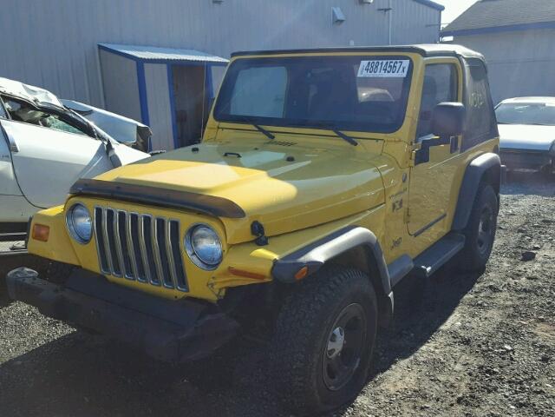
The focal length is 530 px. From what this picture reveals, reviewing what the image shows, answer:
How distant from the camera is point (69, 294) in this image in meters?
2.87

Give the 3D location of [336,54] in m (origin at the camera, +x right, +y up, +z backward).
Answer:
(0.43, 1.12, -3.84)

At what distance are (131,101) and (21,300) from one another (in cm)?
817

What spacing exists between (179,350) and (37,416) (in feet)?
3.60

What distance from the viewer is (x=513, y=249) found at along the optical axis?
5.66m

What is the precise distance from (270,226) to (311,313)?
0.47m

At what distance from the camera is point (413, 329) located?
3902 millimetres

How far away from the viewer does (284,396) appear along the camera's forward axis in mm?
2643

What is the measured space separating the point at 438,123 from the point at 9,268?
11.1 ft

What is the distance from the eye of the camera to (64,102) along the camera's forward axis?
6562 millimetres

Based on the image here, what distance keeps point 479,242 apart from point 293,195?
2.86 meters

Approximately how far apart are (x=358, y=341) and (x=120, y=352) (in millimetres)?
1580

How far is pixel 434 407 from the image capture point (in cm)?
298

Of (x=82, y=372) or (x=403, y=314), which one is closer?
(x=82, y=372)

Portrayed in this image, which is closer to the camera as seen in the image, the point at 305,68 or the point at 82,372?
the point at 82,372

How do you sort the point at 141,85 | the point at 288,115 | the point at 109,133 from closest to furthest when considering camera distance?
the point at 288,115, the point at 109,133, the point at 141,85

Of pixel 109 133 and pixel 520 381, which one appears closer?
pixel 520 381

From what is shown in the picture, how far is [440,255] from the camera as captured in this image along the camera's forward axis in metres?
4.09

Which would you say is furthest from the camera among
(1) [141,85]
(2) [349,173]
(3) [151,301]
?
(1) [141,85]

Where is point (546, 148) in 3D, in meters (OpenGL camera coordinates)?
(4.64, 1.04, -9.12)

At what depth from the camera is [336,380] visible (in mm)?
2928

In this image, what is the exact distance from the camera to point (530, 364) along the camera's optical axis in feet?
11.1

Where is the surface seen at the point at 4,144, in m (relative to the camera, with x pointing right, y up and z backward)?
(-2.28, 0.53, -4.42)
